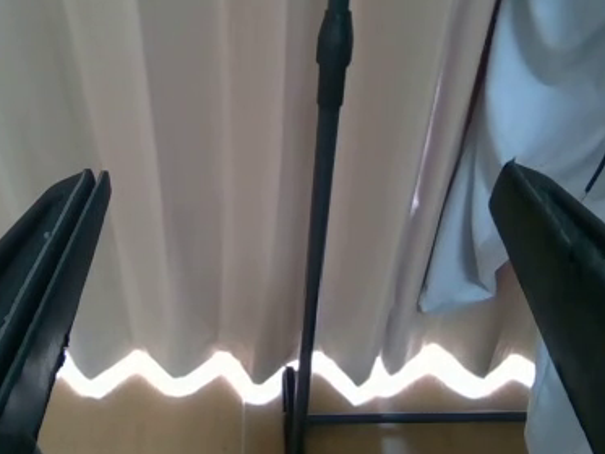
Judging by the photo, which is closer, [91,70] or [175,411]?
[91,70]

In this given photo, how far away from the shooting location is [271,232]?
884mm

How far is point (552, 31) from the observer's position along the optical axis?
603 mm

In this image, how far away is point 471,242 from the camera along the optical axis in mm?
884

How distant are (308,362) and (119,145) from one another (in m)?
0.445

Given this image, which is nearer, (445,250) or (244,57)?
(244,57)

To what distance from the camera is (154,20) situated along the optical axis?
24.69 inches

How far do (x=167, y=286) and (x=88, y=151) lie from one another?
0.288 metres

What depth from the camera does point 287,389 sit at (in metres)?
1.102

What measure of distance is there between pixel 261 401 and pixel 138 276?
0.387 m

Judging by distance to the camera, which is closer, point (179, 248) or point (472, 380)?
point (179, 248)

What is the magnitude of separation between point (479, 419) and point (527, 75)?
747 millimetres

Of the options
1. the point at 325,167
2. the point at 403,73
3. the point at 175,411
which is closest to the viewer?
the point at 325,167

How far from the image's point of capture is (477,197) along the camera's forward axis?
0.805m

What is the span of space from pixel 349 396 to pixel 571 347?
41.31 inches

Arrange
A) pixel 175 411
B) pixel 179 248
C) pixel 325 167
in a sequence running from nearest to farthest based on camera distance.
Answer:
pixel 325 167 < pixel 179 248 < pixel 175 411

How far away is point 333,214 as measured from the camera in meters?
0.911

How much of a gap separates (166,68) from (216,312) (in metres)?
0.535

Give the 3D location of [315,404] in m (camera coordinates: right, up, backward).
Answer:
(0.023, -0.366, -1.115)

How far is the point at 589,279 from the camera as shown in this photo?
4.86 inches

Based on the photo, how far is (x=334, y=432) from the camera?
3.574 ft

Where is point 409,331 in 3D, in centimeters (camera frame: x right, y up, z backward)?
(20.3, -20.1, -105.2)

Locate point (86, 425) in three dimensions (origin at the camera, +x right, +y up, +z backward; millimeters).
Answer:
(-446, -410, -1071)
